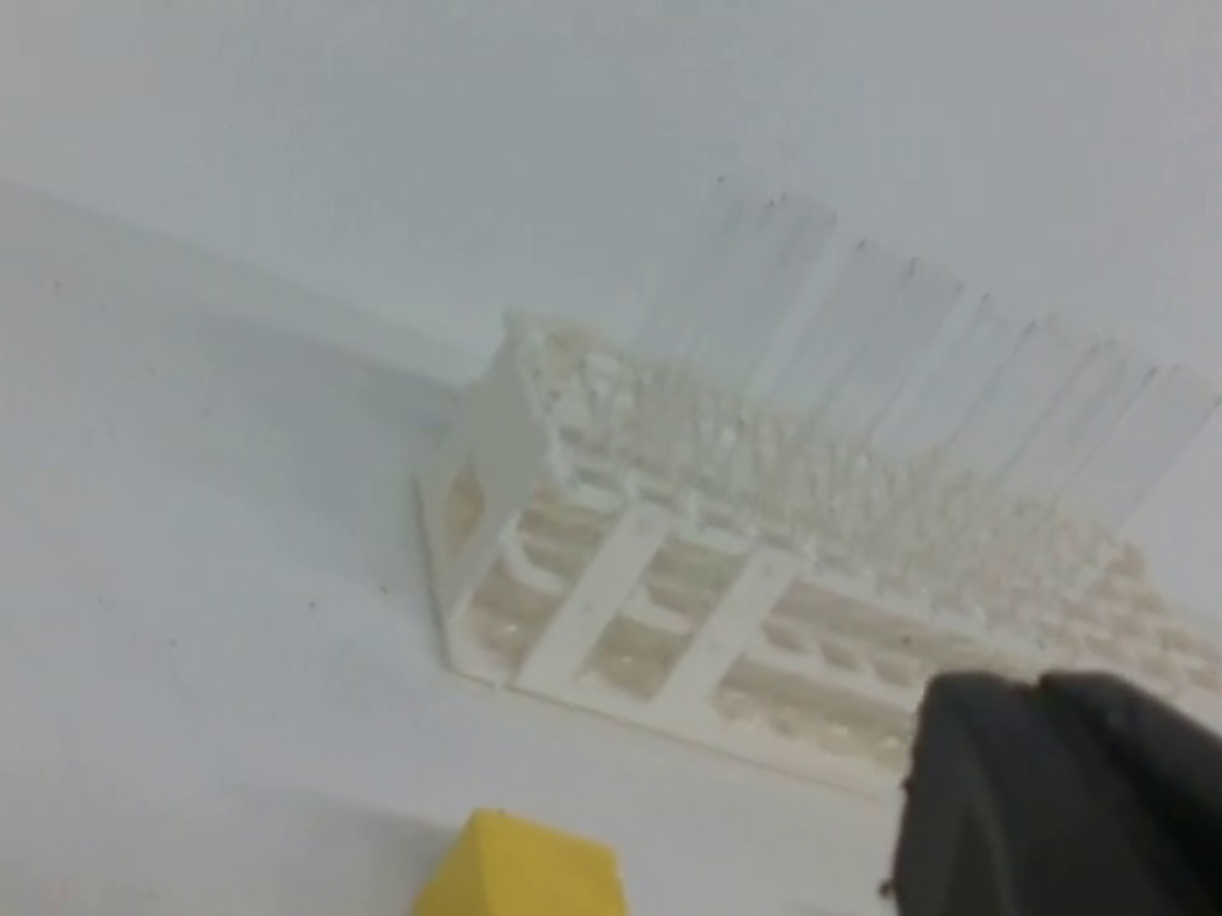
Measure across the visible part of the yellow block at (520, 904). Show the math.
True size ~ 4.5 cm
Edges: (414, 909), (625, 901)
Apparent size = sqrt((625 - 414)**2 + (909 - 901)**2) = 211 px
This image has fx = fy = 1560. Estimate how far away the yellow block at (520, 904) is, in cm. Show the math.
Distance = focal length * true size / apparent size = 1560 * 4.5 / 211 = 33.3 cm
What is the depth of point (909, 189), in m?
0.560
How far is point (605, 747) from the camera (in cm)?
41.6
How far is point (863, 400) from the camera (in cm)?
58.9
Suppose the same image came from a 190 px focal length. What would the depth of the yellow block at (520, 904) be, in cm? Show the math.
Distance = focal length * true size / apparent size = 190 * 4.5 / 211 = 4.1 cm
